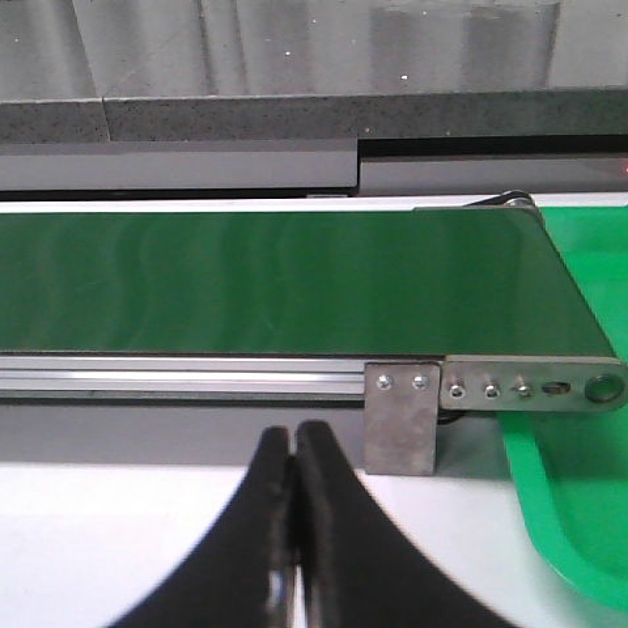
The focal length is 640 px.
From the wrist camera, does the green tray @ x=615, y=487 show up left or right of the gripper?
right
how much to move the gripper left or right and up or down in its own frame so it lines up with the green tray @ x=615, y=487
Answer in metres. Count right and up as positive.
(0.146, -0.116)
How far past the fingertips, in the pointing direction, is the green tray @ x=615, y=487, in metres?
0.154
